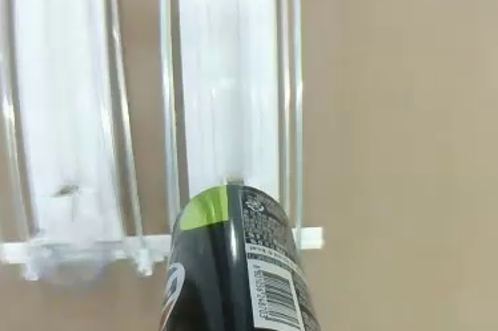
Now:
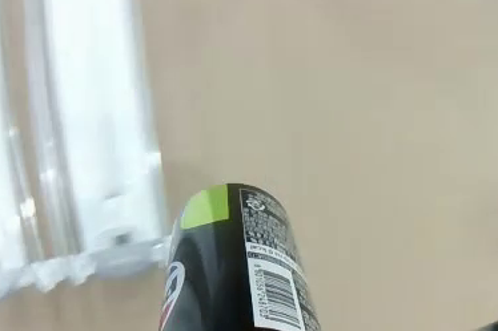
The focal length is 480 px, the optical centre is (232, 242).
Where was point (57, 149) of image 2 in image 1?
[175, 114]
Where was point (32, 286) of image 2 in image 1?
[123, 262]
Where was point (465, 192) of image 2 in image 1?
out of view
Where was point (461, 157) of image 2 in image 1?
out of view
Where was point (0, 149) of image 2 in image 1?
[106, 104]
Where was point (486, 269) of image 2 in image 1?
out of view
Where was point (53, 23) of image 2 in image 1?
out of view
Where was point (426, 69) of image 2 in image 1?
out of view
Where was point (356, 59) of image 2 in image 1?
out of view
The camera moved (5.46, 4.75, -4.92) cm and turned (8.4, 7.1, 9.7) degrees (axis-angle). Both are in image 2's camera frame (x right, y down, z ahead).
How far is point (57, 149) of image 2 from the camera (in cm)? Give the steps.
Match in image 1: (175, 114)
Lens distortion: too large to triangulate
Depth ~ 38.0 cm
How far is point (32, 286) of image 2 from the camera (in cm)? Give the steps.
Match in image 1: (123, 262)
Lens distortion: too large to triangulate
Depth ~ 39.6 cm
